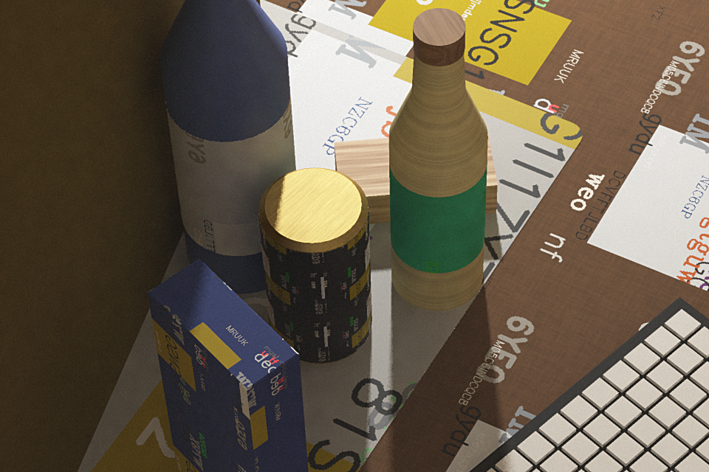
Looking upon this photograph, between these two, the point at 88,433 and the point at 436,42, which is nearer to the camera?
the point at 436,42

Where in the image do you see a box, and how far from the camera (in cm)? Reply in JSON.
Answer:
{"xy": [226, 379], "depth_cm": 113.3}

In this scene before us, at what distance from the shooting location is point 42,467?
48.48 inches

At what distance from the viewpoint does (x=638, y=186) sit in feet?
4.69

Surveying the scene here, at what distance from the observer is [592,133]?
4.792ft

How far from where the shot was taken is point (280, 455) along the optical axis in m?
1.19

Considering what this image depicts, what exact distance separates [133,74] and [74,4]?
0.12 metres

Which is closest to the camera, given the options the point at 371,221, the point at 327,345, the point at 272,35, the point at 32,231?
the point at 32,231

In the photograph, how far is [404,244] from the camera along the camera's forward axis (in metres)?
1.33

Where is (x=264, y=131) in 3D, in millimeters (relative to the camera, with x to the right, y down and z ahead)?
(-54, -63, 1268)

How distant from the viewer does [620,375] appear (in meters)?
1.31

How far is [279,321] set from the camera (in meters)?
1.32

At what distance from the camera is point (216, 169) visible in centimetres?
128.5

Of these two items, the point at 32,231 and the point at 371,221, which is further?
the point at 371,221

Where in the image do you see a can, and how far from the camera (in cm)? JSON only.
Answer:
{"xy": [317, 262], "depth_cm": 125.8}

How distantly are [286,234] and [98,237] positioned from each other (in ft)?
0.36

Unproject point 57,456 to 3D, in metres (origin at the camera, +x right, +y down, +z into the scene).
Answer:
(-0.176, 0.131, 1.254)

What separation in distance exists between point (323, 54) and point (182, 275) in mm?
386

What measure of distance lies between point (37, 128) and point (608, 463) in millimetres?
407
